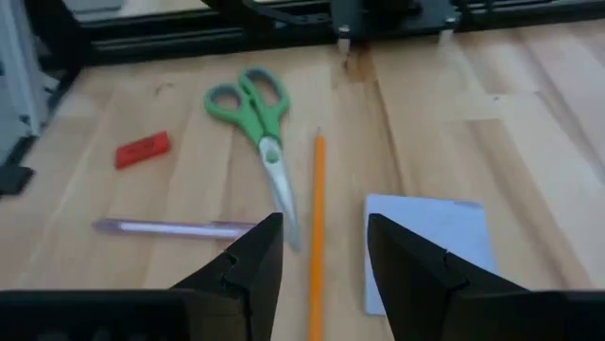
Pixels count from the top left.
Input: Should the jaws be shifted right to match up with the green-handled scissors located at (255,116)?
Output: nope
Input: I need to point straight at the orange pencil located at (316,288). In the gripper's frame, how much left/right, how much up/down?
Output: left by 0.1 cm / down by 7.9 cm
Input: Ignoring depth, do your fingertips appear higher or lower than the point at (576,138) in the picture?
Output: lower
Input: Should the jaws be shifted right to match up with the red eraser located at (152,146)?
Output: nope
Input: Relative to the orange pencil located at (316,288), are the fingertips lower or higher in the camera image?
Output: higher
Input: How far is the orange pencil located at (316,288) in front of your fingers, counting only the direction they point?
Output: about 5.9 cm
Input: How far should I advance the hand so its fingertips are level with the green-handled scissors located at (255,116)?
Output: about 18.4 cm
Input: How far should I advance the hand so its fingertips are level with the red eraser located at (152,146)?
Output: about 16.6 cm
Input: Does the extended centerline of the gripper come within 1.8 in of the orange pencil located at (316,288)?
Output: nope
